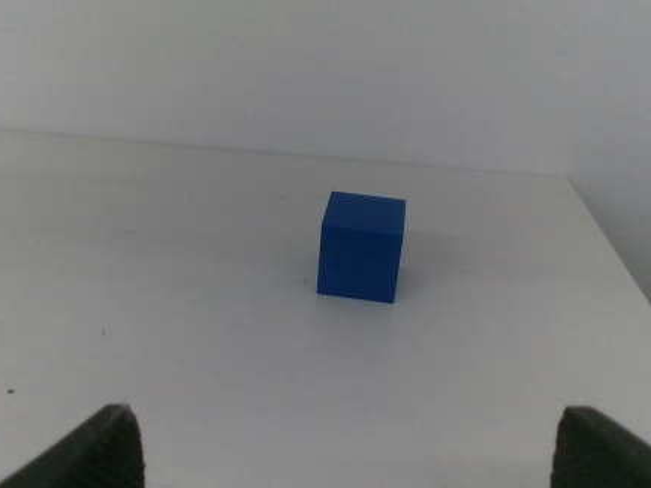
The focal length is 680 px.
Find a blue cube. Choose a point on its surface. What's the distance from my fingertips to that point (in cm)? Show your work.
Where the fingertips would meet: at (353, 448), depth ≈ 11.9 cm
Blue cube: at (362, 246), depth ≈ 42.1 cm
Ahead = object depth - fingertip depth = 42.1 - 11.9 = 30.2 cm
Right of the fingertips ≈ 2.3 cm
Down from the fingertips ≈ -4.5 cm
Total distance = √(ahead² + right² + down²) = √(30.2² + 2.3² + (-4.5)²) = 30.6 cm
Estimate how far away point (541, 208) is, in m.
0.58
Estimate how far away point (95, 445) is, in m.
0.10
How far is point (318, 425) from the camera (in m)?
0.34
